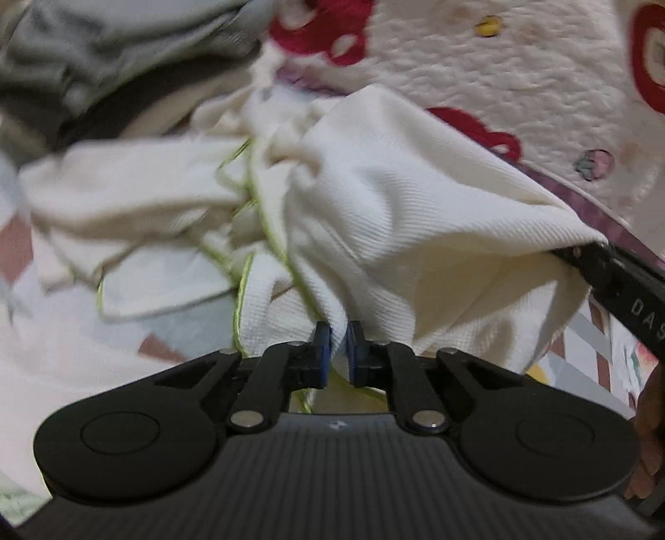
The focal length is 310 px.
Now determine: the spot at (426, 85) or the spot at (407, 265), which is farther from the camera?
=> the spot at (426, 85)
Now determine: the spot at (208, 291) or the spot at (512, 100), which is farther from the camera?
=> the spot at (512, 100)
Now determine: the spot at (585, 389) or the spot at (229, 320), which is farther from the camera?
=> the spot at (585, 389)
